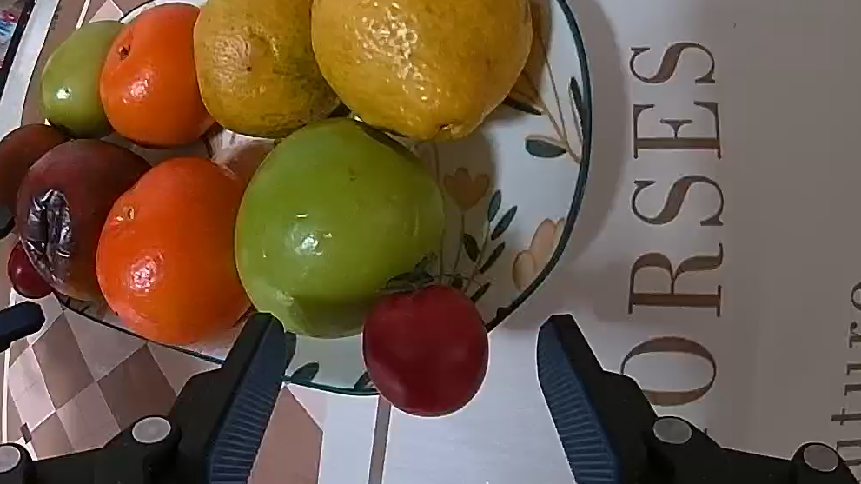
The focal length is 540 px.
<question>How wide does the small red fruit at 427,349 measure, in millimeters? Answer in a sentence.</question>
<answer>The estimated width of the small red fruit at 427,349 is 28 mm.</answer>
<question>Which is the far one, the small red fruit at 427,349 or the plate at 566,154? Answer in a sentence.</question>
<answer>Of the small red fruit at 427,349 and the plate at 566,154, the one with the larger depth is the plate.</answer>
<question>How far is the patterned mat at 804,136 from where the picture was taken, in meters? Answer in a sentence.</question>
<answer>In camera coordinates, the patterned mat at 804,136 has a depth of 0.130 m.</answer>
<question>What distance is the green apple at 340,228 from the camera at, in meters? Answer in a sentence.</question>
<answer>The estimated depth of the green apple at 340,228 from the camera is 0.123 m.</answer>
